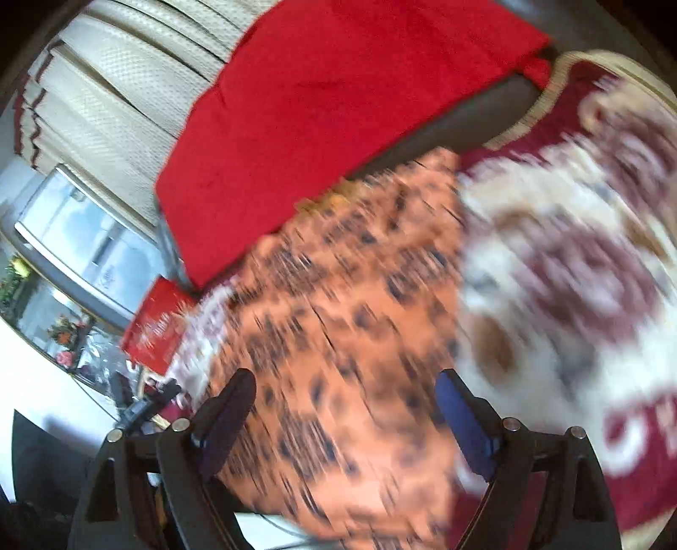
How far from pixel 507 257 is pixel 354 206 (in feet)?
0.877

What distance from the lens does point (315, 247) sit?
38.5cm

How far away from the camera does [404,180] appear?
1.148 feet

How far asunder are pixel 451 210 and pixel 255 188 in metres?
0.509

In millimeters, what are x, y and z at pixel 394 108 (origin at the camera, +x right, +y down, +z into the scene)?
(89, -327, 360)

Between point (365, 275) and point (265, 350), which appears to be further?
point (265, 350)

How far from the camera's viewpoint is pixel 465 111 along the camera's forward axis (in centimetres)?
30.8

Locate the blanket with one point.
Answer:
[571,275]

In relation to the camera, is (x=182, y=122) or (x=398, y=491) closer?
(x=398, y=491)

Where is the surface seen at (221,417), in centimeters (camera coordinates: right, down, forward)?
(-4.2, 4.1, 7.5)

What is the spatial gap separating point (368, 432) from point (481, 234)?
8.24 inches

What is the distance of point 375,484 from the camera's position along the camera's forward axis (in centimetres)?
17.1

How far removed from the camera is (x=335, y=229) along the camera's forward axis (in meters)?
0.386

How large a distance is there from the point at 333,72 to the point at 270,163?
0.260 meters

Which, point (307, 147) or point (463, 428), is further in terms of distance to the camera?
point (307, 147)

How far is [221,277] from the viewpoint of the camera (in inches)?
31.73

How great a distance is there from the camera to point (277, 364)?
303 millimetres

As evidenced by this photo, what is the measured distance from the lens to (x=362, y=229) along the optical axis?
1.129 feet
